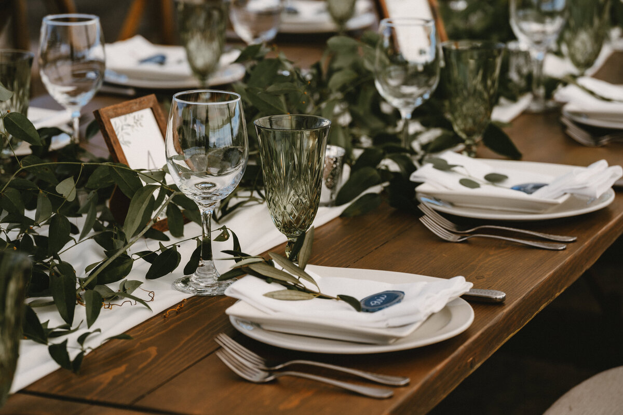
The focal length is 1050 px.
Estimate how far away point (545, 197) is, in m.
1.375
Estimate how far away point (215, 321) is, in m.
1.106
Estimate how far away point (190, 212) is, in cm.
132.4
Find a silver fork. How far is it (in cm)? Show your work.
Pixel: (276, 364)
Edge pixels: (214, 340), (407, 383)
Size in pixels = √((407 − 214)² + (383 − 340)²) = 198 px
Physical size ≈ 18.9 cm
Depth = focal length × physical size ÷ size in pixels = 1050 × 18.9 ÷ 198 = 100.2 cm
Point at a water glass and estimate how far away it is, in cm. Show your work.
Pixel: (205, 166)
Edge pixels: (203, 295), (207, 90)
Size in pixels = √((207 − 203)² + (295 − 90)²) = 205 px
Physical size ≈ 22.1 cm
Depth = focal length × physical size ÷ size in pixels = 1050 × 22.1 ÷ 205 = 113.2 cm
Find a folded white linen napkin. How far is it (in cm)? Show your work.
Pixel: (359, 290)
Edge pixels: (225, 293), (466, 292)
Size in pixels = √((466 − 225)² + (293 − 292)²) = 241 px
Physical size ≈ 24.1 cm
Depth = focal length × physical size ÷ size in pixels = 1050 × 24.1 ÷ 241 = 105.0 cm
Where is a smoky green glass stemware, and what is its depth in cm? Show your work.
Pixel: (293, 170)
Edge pixels: (293, 114), (293, 261)
Size in pixels = 261 − 114 = 147 px
Physical size ≈ 16.4 cm
Depth = focal length × physical size ÷ size in pixels = 1050 × 16.4 ÷ 147 = 117.1 cm
